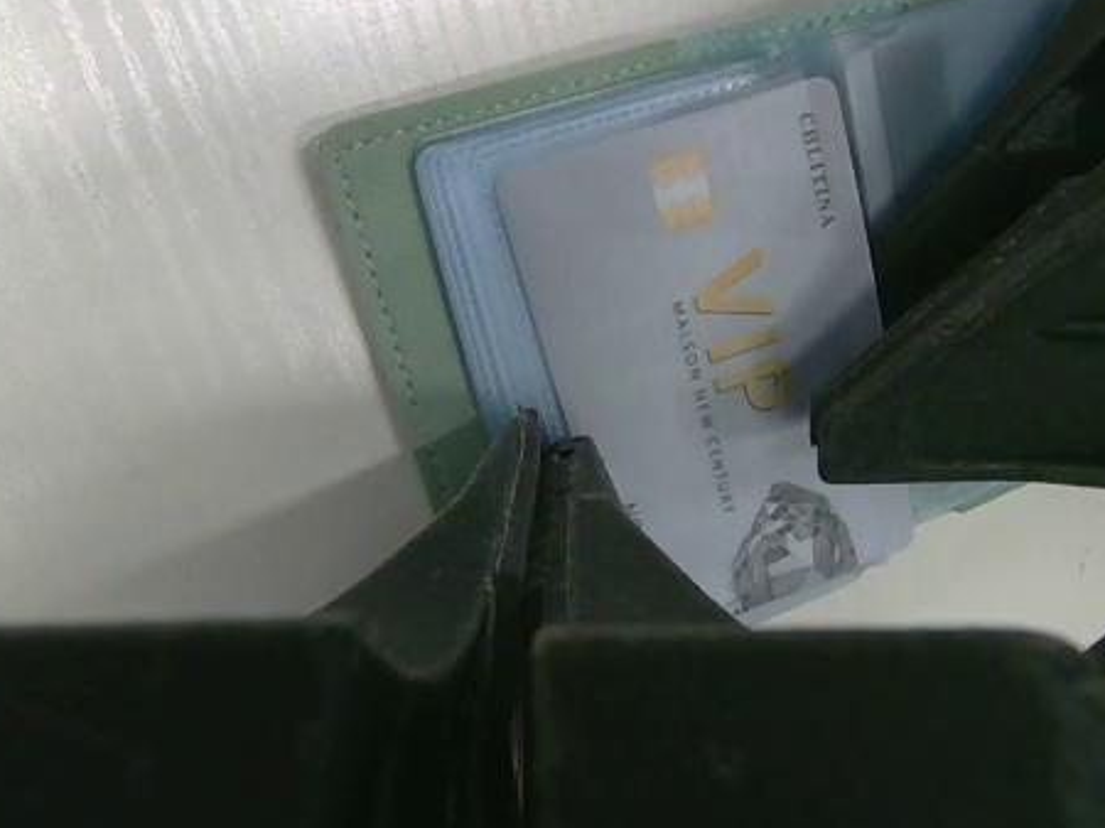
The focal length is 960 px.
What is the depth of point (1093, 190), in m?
0.123
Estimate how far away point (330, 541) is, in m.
0.145
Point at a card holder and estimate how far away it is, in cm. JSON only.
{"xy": [919, 57], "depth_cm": 16.4}
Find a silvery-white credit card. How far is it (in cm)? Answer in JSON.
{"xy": [688, 251], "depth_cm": 15.0}
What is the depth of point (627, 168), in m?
0.146
